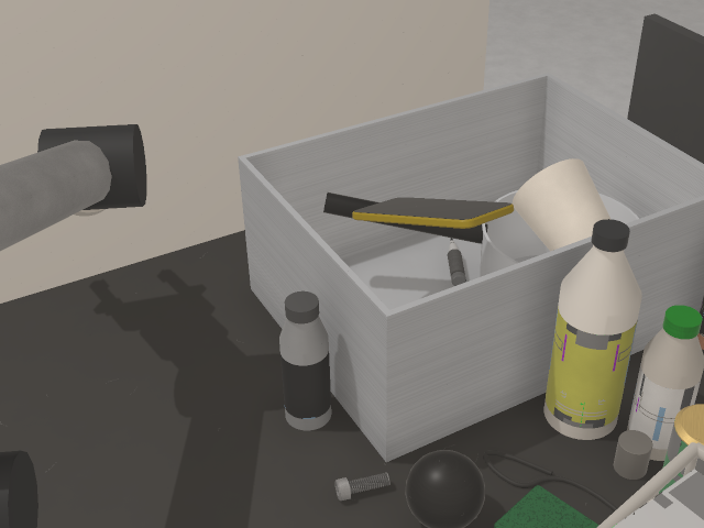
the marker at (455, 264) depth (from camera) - 1090 millimeters
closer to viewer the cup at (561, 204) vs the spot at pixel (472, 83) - The cup at (561, 204)
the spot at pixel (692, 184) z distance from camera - 979 millimeters
